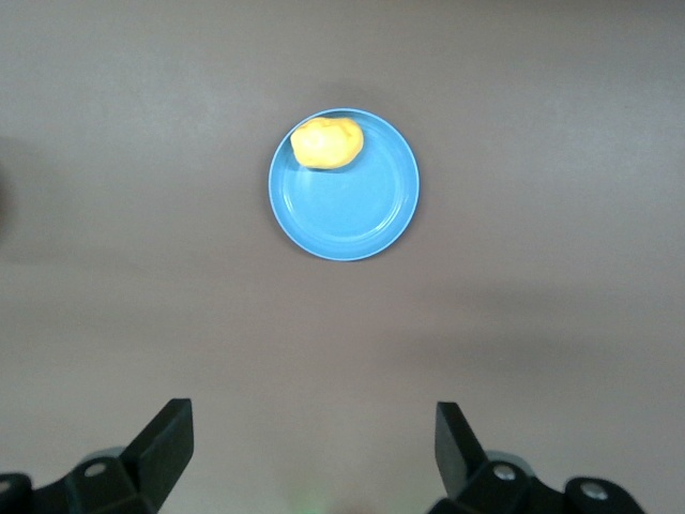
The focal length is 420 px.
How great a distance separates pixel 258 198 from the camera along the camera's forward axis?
0.576 metres

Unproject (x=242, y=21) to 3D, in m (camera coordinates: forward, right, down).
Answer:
(0.536, -0.134, -0.309)

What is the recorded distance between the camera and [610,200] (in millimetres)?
563

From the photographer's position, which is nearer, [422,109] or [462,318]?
[422,109]

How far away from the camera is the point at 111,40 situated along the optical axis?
0.544 metres

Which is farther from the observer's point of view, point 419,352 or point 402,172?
point 419,352

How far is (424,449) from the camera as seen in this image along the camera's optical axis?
2.084ft

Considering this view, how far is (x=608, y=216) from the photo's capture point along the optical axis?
0.567 m

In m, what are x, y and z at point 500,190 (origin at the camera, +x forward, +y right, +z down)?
(0.564, 0.212, -0.094)

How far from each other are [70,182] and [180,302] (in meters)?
0.227

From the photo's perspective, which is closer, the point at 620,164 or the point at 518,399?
the point at 620,164

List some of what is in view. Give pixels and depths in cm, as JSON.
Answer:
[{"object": "plate", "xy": [354, 203], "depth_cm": 56.5}]

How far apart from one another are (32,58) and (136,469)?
654 millimetres

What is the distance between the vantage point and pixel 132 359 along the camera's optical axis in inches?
24.51

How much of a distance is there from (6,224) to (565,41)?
2.653ft

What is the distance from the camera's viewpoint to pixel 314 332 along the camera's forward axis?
0.607 m

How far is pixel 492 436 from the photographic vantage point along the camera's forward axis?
0.628 m

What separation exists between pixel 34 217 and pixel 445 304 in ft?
1.976
